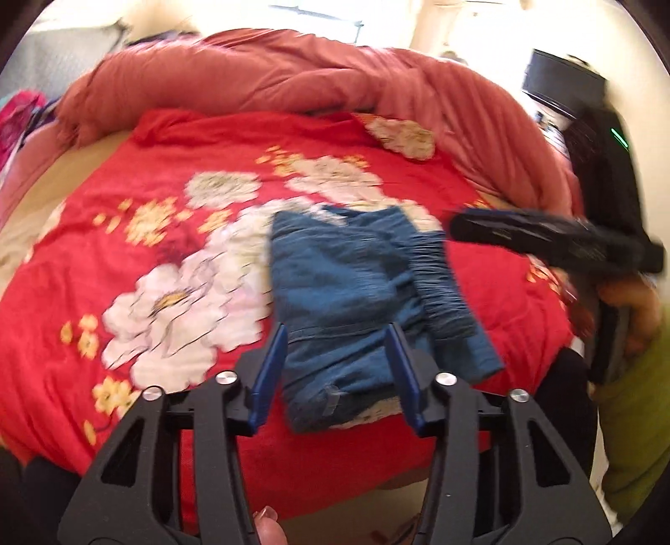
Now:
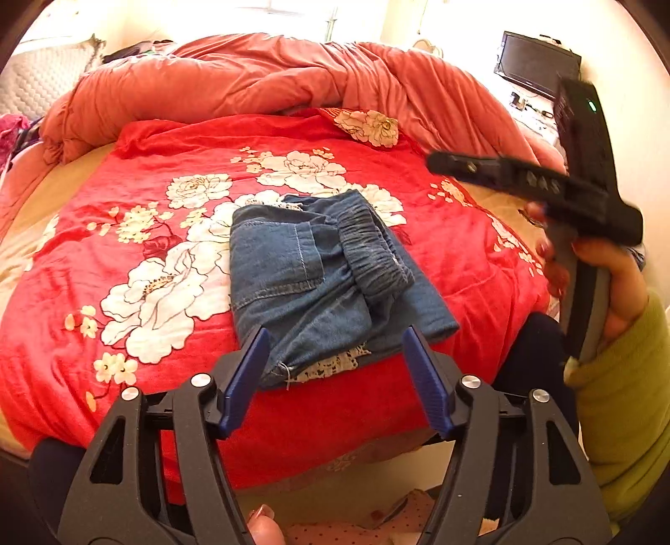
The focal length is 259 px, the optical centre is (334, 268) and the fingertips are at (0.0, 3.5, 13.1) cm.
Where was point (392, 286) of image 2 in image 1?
[466, 332]
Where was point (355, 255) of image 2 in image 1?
[427, 291]
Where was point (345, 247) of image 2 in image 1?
[416, 278]
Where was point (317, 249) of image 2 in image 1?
[381, 274]
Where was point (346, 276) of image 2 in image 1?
[416, 312]
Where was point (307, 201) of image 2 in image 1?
[349, 215]
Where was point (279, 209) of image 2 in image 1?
[325, 222]
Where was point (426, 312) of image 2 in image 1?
[478, 353]
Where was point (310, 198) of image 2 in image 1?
[350, 211]
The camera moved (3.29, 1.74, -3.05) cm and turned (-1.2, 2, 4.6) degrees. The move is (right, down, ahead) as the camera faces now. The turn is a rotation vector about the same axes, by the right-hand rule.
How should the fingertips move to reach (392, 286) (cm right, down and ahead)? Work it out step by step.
Same point in image 1: (466, 332)
Lens distortion: too large to triangulate
Estimated depth ~ 19.0 cm
Right of the camera = (x - centre x) * depth / focal length = (392 - 334) * 19.0 / 259 = 4.3 cm
Down from the camera = (y - centre y) * depth / focal length = (286 - 268) * 19.0 / 259 = 1.3 cm
From the fingertips = (right, down, depth) - fingertips = (4.3, 1.3, 19.0) - (0.0, 3.5, 13.1) = (4.3, -2.2, 5.9) cm
Between the fingers? no
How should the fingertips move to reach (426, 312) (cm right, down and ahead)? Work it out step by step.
Same point in image 1: (478, 353)
Lens distortion: too large to triangulate
Estimated depth ~ 22.3 cm
Right of the camera ~ 8.3 cm
Down from the camera ~ 4.0 cm
From the fingertips = (right, down, depth) - fingertips = (8.3, 4.0, 22.3) - (0.0, 3.5, 13.1) = (8.3, 0.5, 9.2) cm
Between the fingers? no
